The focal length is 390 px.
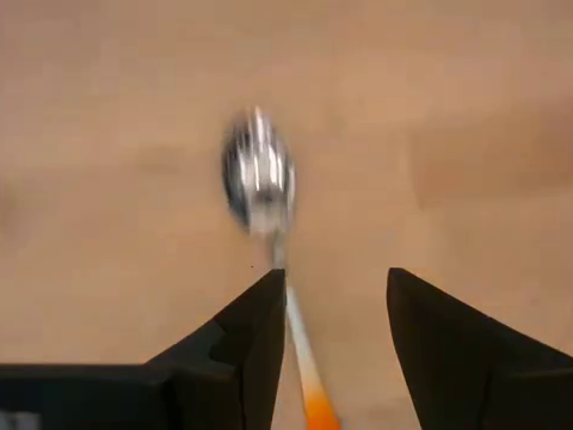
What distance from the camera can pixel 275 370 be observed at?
0.283 ft

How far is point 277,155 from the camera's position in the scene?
194 millimetres

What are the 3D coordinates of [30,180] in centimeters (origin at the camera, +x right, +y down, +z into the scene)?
(-11.9, -1.6, 18.1)

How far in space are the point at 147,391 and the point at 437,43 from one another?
8.74 inches

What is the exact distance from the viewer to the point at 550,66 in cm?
21.3

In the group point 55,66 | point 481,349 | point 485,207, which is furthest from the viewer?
point 485,207

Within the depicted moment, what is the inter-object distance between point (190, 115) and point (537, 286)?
208mm

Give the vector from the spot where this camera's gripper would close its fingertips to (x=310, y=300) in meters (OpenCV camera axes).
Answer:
(0.000, 0.023, 0.087)

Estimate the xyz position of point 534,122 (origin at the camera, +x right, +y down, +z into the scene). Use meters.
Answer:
(0.138, -0.052, 0.212)

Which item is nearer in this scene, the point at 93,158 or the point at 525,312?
the point at 93,158

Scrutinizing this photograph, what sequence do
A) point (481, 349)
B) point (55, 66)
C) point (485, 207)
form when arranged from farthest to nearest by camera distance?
point (485, 207) → point (55, 66) → point (481, 349)

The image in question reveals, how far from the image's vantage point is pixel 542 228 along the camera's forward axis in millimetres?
212

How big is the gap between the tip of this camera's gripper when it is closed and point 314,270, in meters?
0.09

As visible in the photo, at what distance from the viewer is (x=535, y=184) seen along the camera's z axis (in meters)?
0.21

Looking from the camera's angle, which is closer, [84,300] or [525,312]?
[84,300]

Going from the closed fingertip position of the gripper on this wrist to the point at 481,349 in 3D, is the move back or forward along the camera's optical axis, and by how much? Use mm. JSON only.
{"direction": "back", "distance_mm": 48}

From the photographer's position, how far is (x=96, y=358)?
0.18m

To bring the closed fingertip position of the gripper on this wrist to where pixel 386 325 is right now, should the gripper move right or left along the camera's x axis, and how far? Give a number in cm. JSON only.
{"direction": "right", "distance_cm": 4.0}

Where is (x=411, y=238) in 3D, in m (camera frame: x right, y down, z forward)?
(0.066, 0.012, 0.203)

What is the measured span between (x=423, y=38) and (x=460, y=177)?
0.08m

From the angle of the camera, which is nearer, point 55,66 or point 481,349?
point 481,349

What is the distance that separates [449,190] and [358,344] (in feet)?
0.31

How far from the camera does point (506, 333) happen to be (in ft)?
0.22

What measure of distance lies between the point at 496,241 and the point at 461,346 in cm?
16.9

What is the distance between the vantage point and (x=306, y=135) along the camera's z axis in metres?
0.20

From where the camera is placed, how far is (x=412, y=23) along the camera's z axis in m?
0.20

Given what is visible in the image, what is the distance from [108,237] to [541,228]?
0.23 meters
